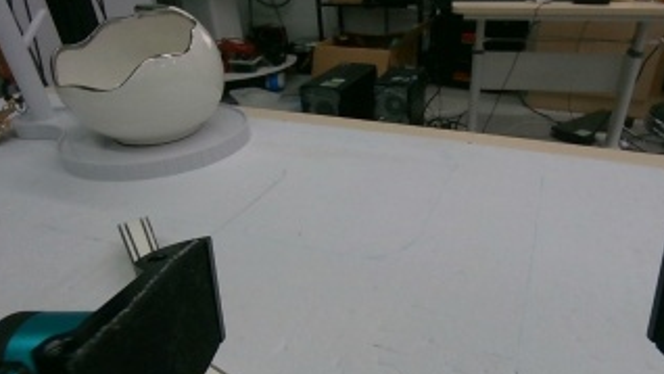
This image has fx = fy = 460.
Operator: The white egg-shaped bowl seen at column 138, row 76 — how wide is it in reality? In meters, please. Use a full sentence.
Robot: The estimated width of the white egg-shaped bowl seen at column 138, row 76 is 0.129 m.
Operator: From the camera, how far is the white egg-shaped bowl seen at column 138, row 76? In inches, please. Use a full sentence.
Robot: The range from the camera to the white egg-shaped bowl seen at column 138, row 76 is 13.6 in.
